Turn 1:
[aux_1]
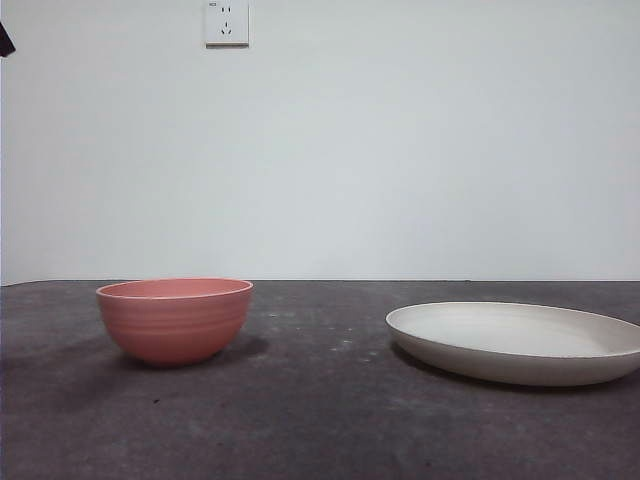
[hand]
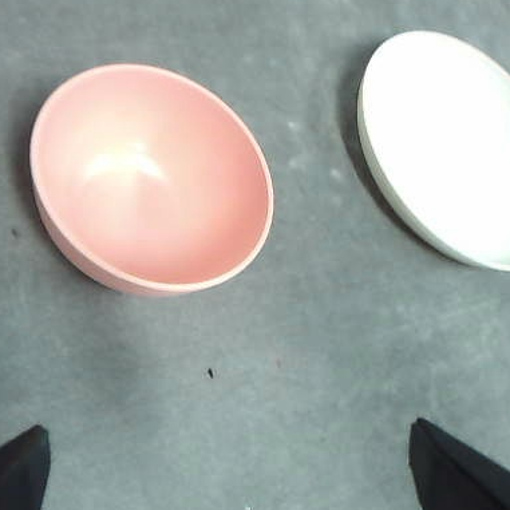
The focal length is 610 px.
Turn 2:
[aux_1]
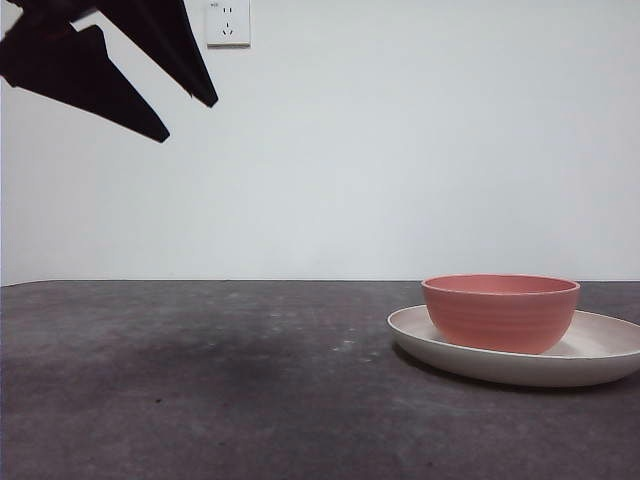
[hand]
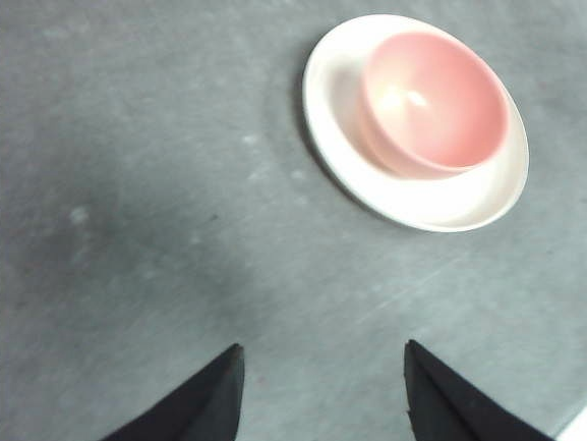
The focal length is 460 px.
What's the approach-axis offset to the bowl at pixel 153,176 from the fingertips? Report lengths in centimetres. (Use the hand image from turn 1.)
24.3 cm.
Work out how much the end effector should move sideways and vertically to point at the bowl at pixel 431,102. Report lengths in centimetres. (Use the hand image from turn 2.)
9.2 cm to the right, 4.6 cm up.
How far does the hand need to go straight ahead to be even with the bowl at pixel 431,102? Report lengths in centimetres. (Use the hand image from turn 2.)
32.1 cm.
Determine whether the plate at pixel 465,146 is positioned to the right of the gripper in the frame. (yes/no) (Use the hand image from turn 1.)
Yes.
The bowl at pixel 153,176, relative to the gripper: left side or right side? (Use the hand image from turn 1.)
Left.
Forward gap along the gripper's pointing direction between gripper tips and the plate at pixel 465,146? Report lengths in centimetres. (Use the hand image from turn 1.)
39.9 cm.
